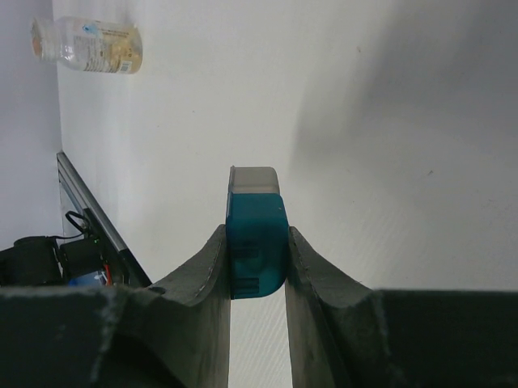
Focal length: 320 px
Measure the width of the amber vial near 85,44 from the image. In centimeters, please. Reply in plain English.
Answer:
I'd estimate 4.9 cm.
Quick one: depth of the amber vial near 85,44 in centimeters? Reply in plain English.
Answer:
Approximately 31.2 cm.
